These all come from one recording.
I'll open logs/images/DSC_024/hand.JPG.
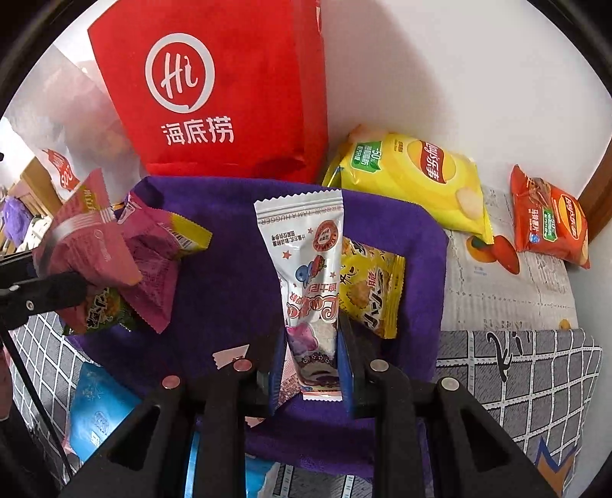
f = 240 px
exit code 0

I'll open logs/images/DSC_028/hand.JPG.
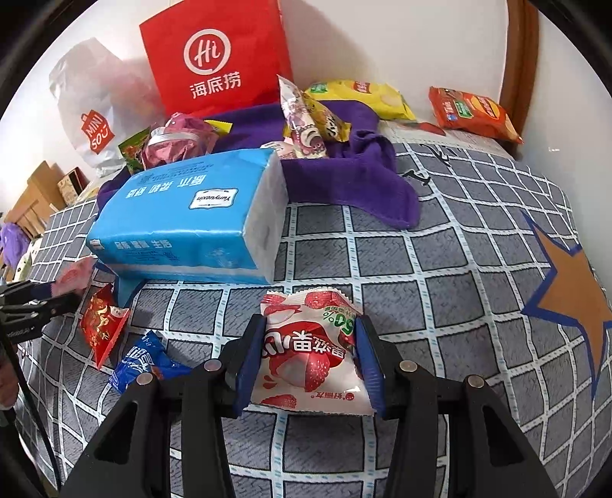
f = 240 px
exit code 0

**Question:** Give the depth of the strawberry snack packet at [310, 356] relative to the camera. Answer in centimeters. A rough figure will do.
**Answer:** 10cm

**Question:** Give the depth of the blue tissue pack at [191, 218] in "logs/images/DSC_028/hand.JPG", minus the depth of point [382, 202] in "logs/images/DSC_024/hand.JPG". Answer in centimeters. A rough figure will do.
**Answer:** -8cm

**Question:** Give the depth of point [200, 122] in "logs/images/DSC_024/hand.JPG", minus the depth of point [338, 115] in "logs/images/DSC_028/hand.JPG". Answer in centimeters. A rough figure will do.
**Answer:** -12cm

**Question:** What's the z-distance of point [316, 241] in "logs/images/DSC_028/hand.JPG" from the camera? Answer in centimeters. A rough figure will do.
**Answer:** 17cm

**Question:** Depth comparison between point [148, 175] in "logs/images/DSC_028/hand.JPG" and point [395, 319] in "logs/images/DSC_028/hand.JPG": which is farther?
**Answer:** Point [148, 175] in "logs/images/DSC_028/hand.JPG"

